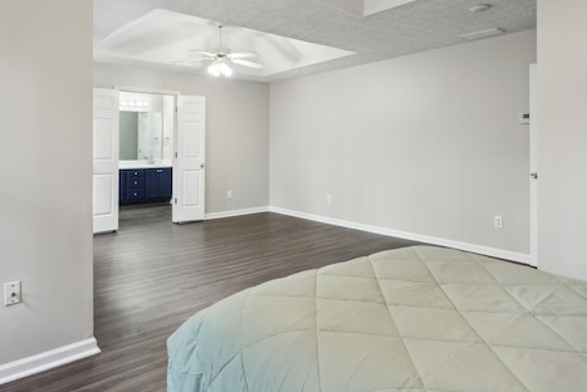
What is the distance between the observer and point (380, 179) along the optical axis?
17.6 ft

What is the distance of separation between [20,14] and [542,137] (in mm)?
3407

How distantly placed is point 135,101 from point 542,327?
880 cm

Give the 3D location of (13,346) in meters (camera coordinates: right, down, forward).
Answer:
(-1.52, 0.81, 2.11)

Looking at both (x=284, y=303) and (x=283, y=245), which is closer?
(x=284, y=303)

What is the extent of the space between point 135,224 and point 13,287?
4176 millimetres

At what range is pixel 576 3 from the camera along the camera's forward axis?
2.43 m

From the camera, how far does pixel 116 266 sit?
396 centimetres

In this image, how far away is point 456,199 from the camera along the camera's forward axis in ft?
14.9

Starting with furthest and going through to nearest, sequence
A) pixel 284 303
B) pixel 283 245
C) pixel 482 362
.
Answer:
1. pixel 283 245
2. pixel 284 303
3. pixel 482 362

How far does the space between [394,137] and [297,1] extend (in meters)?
2.66

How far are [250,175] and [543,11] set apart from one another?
5.24 m

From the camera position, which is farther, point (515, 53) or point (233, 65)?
point (233, 65)

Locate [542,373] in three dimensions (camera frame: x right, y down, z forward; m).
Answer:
(0.60, 0.42, 0.93)

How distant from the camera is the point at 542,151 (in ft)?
8.85

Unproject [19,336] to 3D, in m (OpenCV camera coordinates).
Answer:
(-1.50, 0.76, 2.12)

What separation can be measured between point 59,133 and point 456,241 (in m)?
4.21

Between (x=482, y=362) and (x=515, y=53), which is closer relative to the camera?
(x=482, y=362)

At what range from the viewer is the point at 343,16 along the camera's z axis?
130 inches

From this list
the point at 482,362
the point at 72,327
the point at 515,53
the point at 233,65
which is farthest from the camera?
the point at 233,65

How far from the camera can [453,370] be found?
954mm

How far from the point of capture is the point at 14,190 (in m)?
2.04

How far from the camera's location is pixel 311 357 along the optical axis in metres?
1.06
